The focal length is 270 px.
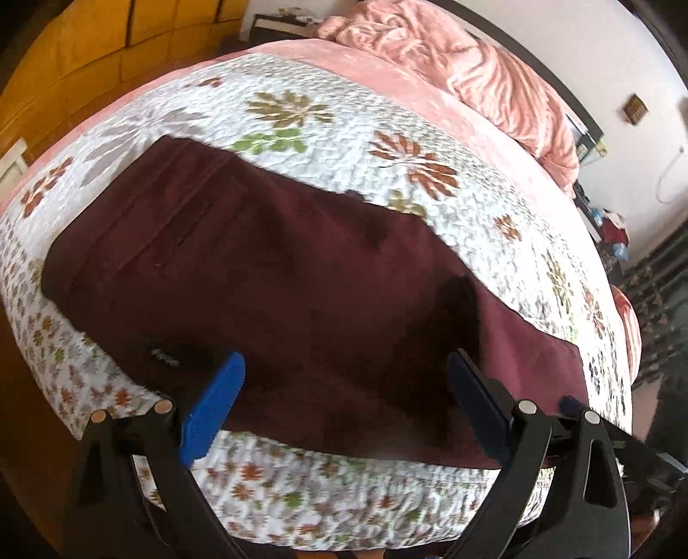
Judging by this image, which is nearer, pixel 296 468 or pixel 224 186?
pixel 296 468

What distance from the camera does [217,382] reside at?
0.08 meters

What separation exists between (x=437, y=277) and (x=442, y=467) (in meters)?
0.17

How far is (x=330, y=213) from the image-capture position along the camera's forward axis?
227mm

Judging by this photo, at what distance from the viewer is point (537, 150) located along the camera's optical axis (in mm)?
973

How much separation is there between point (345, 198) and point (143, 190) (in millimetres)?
192

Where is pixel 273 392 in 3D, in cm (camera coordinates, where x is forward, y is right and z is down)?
(14.9, -4.5, 6.7)

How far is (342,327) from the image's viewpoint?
0.19 metres

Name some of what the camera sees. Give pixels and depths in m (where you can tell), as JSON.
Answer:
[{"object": "crumpled pink blanket", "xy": [472, 64]}, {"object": "white floral quilt", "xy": [387, 142], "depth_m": 0.368}]

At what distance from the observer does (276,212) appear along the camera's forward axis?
205 millimetres

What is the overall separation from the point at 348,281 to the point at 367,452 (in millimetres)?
128

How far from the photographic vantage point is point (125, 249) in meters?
0.15

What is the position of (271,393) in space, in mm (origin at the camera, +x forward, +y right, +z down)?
(148, -45, 68)

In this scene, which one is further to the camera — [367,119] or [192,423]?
[367,119]

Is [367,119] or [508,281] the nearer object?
[508,281]

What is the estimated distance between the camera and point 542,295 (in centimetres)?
35.3

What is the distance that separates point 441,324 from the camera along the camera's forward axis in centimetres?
21.3

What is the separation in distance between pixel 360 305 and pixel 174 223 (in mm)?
160
